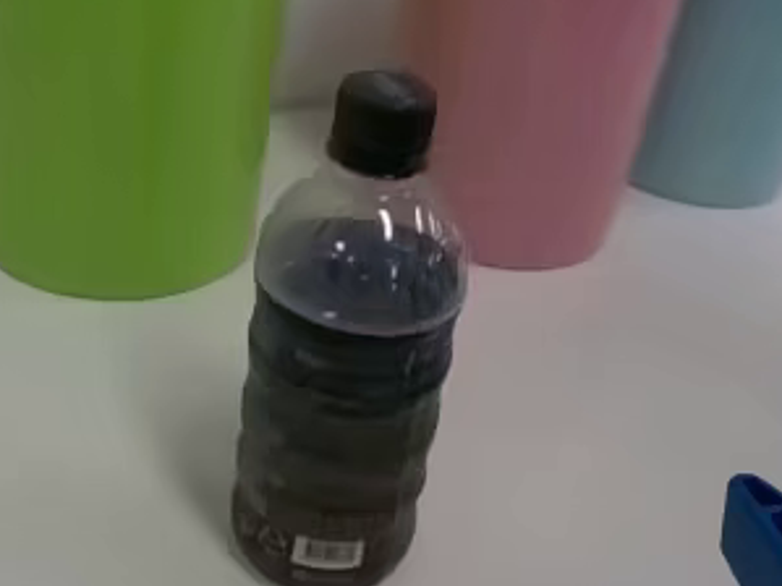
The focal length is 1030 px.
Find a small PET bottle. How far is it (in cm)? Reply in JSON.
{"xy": [346, 336], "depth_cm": 30.7}
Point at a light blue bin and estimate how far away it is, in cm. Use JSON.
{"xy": [767, 6], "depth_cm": 60.6}
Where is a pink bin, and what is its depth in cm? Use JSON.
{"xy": [553, 30], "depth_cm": 50.6}
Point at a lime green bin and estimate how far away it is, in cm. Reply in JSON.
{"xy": [126, 24], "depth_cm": 43.5}
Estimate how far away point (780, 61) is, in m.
0.62
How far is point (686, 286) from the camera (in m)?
0.58
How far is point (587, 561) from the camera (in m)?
0.39
